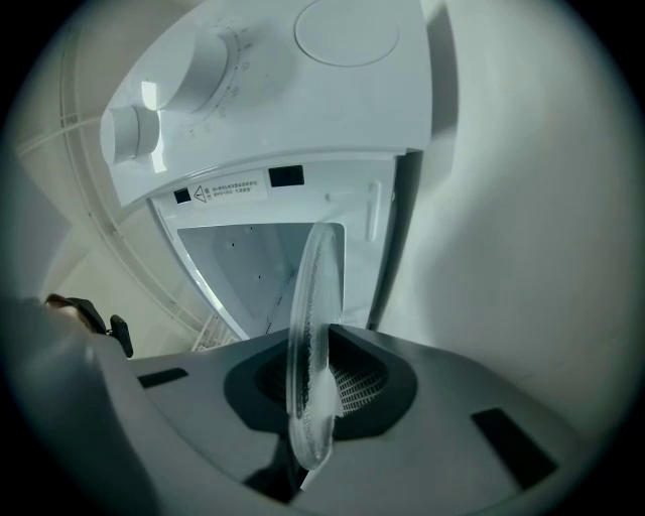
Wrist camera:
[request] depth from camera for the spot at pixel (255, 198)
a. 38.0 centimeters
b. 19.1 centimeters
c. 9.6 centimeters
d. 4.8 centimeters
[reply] c. 9.6 centimeters
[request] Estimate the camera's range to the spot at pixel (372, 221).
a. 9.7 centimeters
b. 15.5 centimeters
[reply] a. 9.7 centimeters
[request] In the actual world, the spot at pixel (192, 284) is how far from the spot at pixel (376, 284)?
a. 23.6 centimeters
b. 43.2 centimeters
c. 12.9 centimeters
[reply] a. 23.6 centimeters
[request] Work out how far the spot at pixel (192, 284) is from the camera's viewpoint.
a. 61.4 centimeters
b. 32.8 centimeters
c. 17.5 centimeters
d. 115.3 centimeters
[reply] c. 17.5 centimeters
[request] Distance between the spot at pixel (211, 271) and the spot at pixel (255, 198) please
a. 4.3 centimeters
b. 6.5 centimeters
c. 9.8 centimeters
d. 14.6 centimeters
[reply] d. 14.6 centimeters
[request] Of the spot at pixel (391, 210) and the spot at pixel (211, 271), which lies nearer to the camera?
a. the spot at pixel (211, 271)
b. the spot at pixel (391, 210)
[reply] b. the spot at pixel (391, 210)
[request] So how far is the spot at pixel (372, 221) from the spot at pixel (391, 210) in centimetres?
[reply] 1.5 centimeters
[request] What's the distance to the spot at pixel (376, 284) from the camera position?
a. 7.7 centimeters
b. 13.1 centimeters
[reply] b. 13.1 centimeters
